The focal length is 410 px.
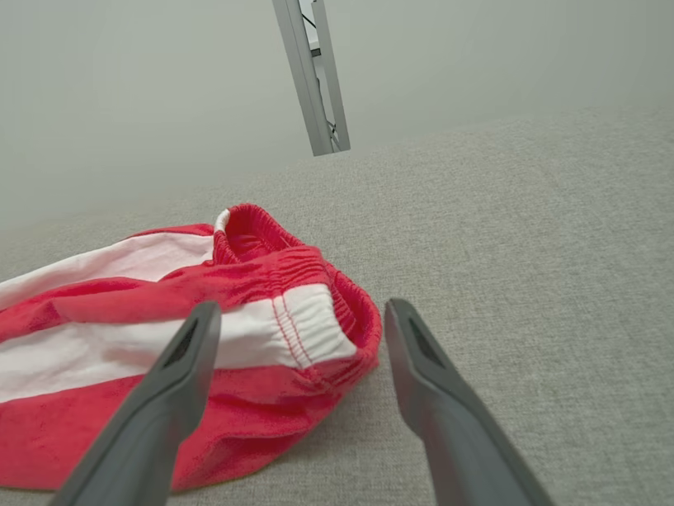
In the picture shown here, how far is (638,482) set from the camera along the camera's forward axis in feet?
0.43

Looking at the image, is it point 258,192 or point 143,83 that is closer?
point 258,192

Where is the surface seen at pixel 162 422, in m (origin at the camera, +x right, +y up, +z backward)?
(-0.032, -0.031, -0.069)

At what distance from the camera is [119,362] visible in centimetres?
16.8

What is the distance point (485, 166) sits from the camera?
1.025 feet

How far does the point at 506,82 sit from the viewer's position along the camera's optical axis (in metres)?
0.64

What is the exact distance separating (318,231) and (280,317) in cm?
16.0

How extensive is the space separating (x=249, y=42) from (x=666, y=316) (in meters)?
0.61

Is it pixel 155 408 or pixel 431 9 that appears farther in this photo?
pixel 431 9

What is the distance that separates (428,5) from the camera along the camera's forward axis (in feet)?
1.92

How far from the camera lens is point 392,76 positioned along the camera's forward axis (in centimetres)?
64.3

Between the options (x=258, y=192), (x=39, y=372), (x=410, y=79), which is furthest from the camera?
(x=410, y=79)

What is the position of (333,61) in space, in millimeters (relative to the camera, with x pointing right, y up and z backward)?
(-7, 291, -636)

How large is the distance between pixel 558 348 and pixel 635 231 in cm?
9.5

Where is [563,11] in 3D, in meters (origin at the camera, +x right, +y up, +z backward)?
(0.300, 0.321, -0.580)

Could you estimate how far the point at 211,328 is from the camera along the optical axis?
93 mm

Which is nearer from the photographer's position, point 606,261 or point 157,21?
point 606,261

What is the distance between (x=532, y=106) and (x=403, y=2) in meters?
0.25

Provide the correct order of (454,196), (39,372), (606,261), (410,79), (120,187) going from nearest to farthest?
1. (39,372)
2. (606,261)
3. (454,196)
4. (410,79)
5. (120,187)

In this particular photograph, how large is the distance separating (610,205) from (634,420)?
13.9 centimetres

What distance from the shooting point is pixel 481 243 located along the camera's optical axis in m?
0.23

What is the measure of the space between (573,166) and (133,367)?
0.968 ft

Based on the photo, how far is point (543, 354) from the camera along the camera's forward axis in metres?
0.17
